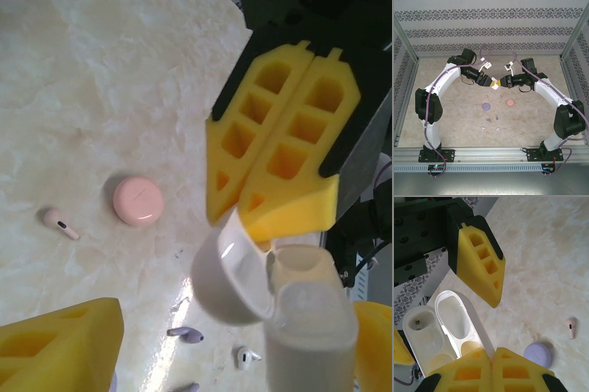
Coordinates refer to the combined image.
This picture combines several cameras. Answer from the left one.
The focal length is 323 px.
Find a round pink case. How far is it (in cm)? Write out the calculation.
Position in the image: (138, 201)
Edges: (112, 201), (162, 201)
Size in pixels = 162 - 112 = 50 px
Physical size ~ 4.8 cm
Depth = focal length * physical size / size in pixels = 323 * 4.8 / 50 = 31.0 cm
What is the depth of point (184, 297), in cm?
32.8
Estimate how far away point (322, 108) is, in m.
0.105
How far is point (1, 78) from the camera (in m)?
0.277
